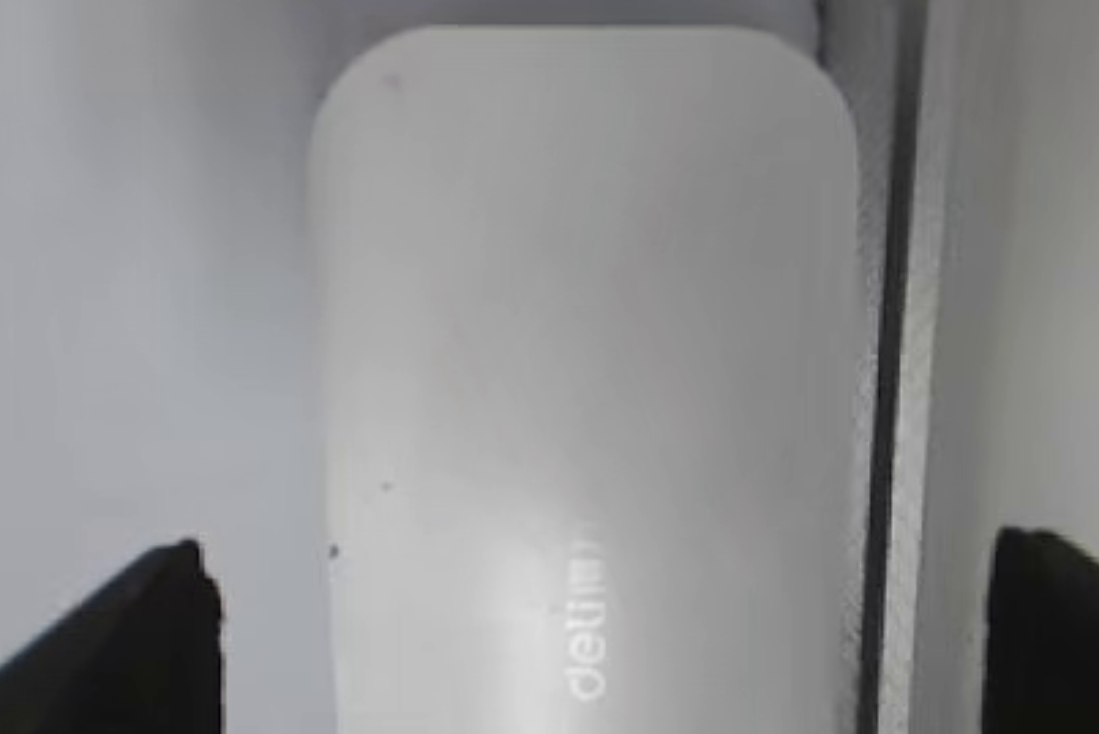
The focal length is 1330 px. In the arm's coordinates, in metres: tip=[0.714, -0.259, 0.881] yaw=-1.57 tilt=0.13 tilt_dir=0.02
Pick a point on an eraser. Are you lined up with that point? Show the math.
Eraser: at (584, 508)
Going straight down, the gripper lands at: (592, 460)
Gap right in the image ≈ -0.001 m
Gap up in the image ≈ -0.006 m
Image right, in the arm's axes = (cos(yaw), sin(yaw)) = (cos(-1.57), sin(-1.57)) = (0.001, -1.000)
Image up, in the arm's axes = (-sin(yaw), cos(yaw)) = (1.000, 0.001)
Move = gap right * image right + gap up * image up = -0.001 * (0.001, -1.000) + (-0.006) * (1.000, 0.001) = (-0.006, 0.001) m
Target = tip + move = (0.714, -0.259) + (-0.006, 0.001) = (0.708, -0.258) m
Length of the move = sqrt((-0.006)^2 + 0.001^2) = 0.006 m
Lined up (within 0.02 m)? 0.006 < 0.02, so yes
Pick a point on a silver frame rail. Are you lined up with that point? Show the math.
Silver frame rail: at (893, 287)
Going straight down, the gripper lands at: (592, 460)
Gap right in the image ≈ 0.043 m
Gap up in the image ≈ 0.013 m
Image right, in the arm's axes = (cos(yaw), sin(yaw)) = (cos(-1.57), sin(-1.57)) = (0.001, -1.000)
Image up, in the arm's axes = (-sin(yaw), cos(yaw)) = (1.000, 0.001)
Move = gap right * image right + gap up * image up = 0.043 * (0.001, -1.000) + 0.013 * (1.000, 0.001) = (0.013, -0.043) m
Target = tip + move = (0.714, -0.259) + (0.013, -0.043) = (0.727, -0.302) m
Length of the move = sqrt(0.013^2 + (-0.043)^2) = 0.045 m
Lined up (within 0.02 m)? 0.045 >= 0.02, so no
